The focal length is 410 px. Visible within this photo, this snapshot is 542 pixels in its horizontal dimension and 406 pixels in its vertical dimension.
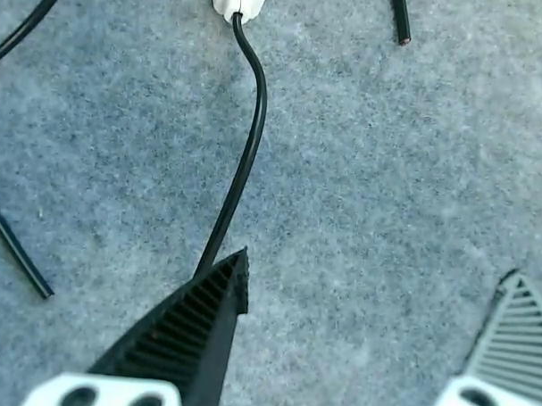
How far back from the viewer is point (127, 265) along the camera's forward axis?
0.214 meters

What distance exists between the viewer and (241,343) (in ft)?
0.714

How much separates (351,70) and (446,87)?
5.7cm

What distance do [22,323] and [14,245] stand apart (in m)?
0.041

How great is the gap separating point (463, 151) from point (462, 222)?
42 mm

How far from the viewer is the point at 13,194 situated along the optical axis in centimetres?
22.3

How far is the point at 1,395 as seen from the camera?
204 mm

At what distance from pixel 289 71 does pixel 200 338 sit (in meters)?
0.185

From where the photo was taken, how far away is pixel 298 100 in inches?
9.42

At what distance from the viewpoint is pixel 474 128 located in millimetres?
239

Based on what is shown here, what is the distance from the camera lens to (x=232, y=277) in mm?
124

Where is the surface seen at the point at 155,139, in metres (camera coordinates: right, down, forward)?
(-0.064, -0.035, 0.225)

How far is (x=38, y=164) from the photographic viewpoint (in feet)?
0.741

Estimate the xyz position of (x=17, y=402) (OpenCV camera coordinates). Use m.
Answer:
(-0.129, 0.102, 0.203)
